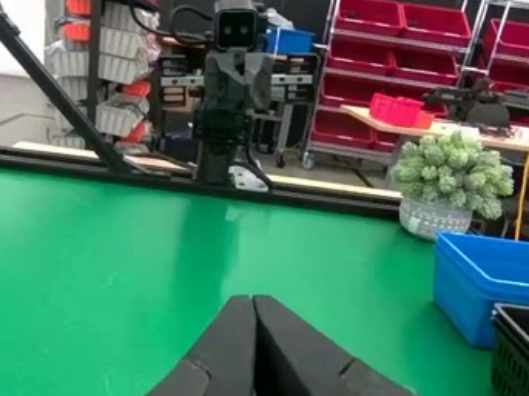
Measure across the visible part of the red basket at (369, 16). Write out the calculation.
Physical size ~ 50.4 cm
Edge pixels: (339, 10), (403, 20)
Size in the image = sqrt((403 - 339)**2 + (20 - 10)**2) = 65 px
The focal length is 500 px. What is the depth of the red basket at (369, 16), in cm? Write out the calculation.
Depth = focal length * physical size / size in the image = 500 * 50.4 / 65 = 387.7 cm
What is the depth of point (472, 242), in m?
0.50
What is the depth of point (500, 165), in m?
0.64
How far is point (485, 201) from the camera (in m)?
0.63
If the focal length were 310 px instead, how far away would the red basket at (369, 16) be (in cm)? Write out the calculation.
Depth = focal length * physical size / size in the image = 310 * 50.4 / 65 = 240.4 cm
